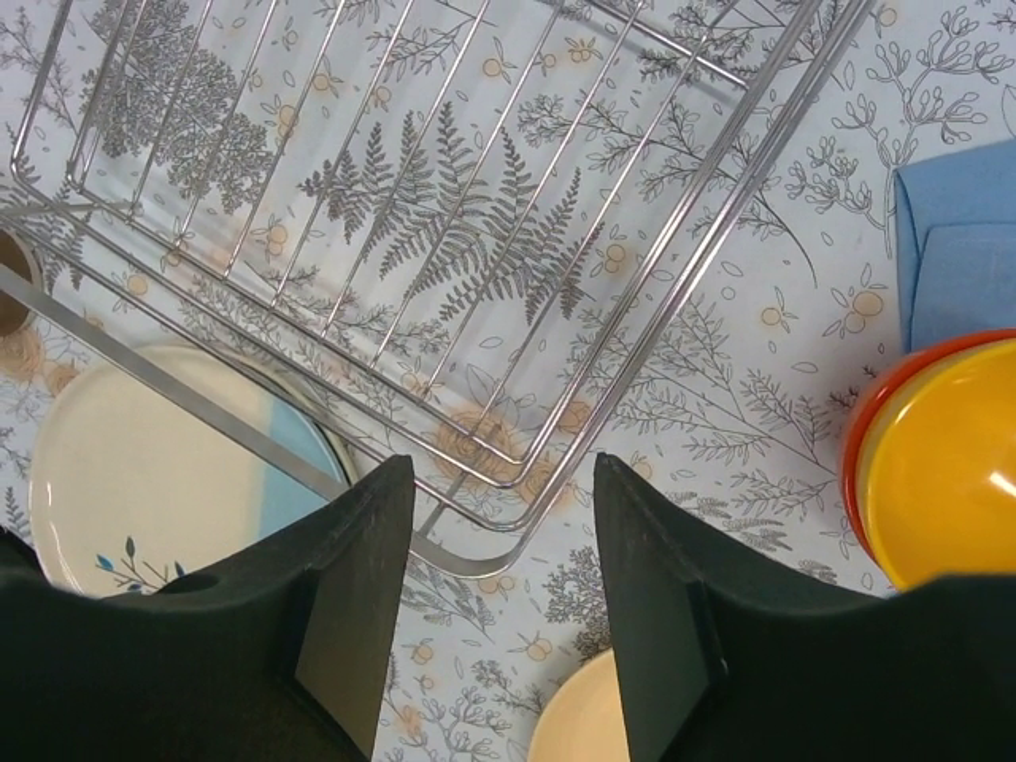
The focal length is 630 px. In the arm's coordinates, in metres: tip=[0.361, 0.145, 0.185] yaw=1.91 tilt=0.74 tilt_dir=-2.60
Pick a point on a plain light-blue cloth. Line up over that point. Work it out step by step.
Plain light-blue cloth: pixel (958, 197)
Spot straight below the gripper: (569, 378)
Error right in the picture ≈ 0.167 m
Error up in the picture ≈ 0.083 m
Picture right, in the arm's axes = (cos(yaw), sin(yaw)) = (cos(1.91), sin(1.91)) = (-0.333, 0.943)
Picture up, in the arm's axes = (-sin(yaw), cos(yaw)) = (-0.943, -0.333)
Move = error right · picture right + error up · picture up = 0.167 · (-0.333, 0.943) + 0.083 · (-0.943, -0.333) = (-0.134, 0.130) m
New position = tip + move = (0.361, 0.145) + (-0.134, 0.130) = (0.227, 0.275) m
Length of the move = √((-0.134)² + 0.130²) = 0.187 m
Lined up already (within 0.02 m)? 0.187 ≥ 0.02, so no
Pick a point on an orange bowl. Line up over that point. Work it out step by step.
Orange bowl: pixel (873, 397)
Spot straight below the gripper: (569, 378)
Error right in the picture ≈ 0.122 m
Error up in the picture ≈ 0.003 m
Picture right, in the arm's axes = (cos(yaw), sin(yaw)) = (cos(1.91), sin(1.91)) = (-0.333, 0.943)
Picture up, in the arm's axes = (-sin(yaw), cos(yaw)) = (-0.943, -0.333)
Move = error right · picture right + error up · picture up = 0.122 · (-0.333, 0.943) + 0.003 · (-0.943, -0.333) = (-0.043, 0.114) m
New position = tip + move = (0.361, 0.145) + (-0.043, 0.114) = (0.318, 0.259) m
Length of the move = √((-0.043)² + 0.114²) = 0.122 m
Lined up already (within 0.02 m)? 0.122 ≥ 0.02, so no
